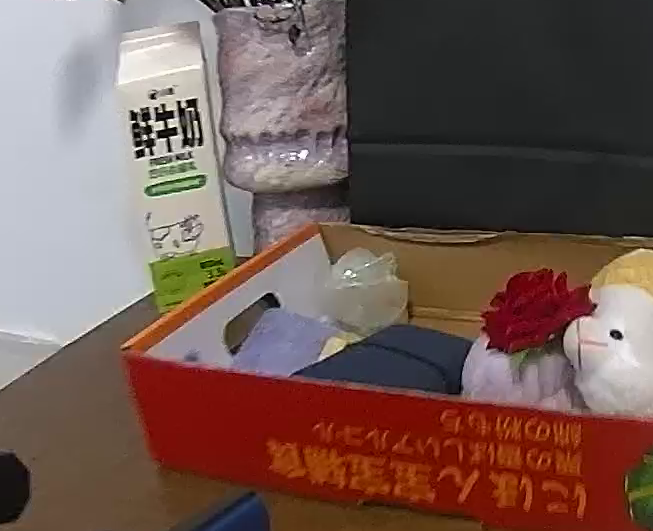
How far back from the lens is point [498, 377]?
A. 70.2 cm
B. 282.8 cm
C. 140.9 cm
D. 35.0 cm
D. 35.0 cm
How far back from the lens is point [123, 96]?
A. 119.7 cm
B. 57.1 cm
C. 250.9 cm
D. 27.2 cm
B. 57.1 cm
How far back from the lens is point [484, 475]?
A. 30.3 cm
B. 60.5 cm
A. 30.3 cm
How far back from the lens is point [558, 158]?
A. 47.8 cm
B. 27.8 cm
A. 47.8 cm
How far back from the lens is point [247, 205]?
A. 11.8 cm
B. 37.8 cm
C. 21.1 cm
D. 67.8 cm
D. 67.8 cm
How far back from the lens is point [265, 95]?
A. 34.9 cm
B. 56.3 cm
B. 56.3 cm
